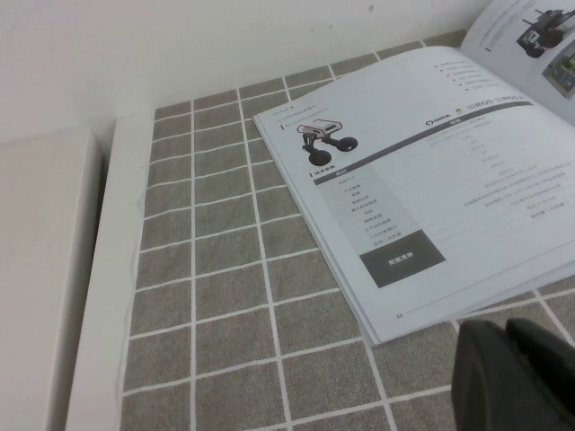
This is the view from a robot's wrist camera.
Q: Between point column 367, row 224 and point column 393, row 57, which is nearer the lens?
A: Point column 367, row 224
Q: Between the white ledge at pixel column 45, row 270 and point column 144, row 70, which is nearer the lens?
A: The white ledge at pixel column 45, row 270
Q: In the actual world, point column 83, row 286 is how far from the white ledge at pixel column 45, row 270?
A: ~1.3 in
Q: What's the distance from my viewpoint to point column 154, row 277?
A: ~15.0 in
